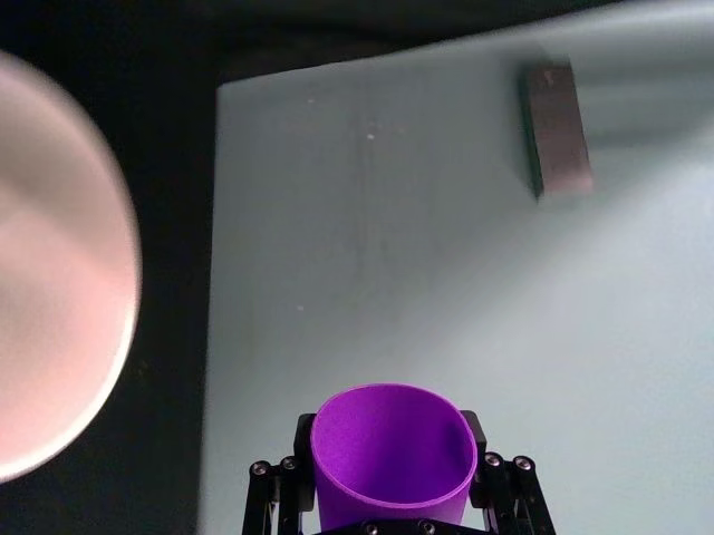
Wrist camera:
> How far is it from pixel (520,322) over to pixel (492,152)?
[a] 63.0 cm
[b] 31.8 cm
[b]
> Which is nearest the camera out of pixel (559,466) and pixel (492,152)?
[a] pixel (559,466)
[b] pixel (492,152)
[a]
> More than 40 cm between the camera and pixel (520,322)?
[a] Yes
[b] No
[a]
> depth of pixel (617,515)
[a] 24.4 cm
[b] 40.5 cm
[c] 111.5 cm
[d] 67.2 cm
[d]
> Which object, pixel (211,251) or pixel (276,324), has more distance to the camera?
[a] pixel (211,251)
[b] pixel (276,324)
[b]
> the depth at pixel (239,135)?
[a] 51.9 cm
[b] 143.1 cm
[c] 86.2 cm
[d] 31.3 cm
[c]
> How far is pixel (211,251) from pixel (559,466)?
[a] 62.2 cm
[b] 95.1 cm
[a]
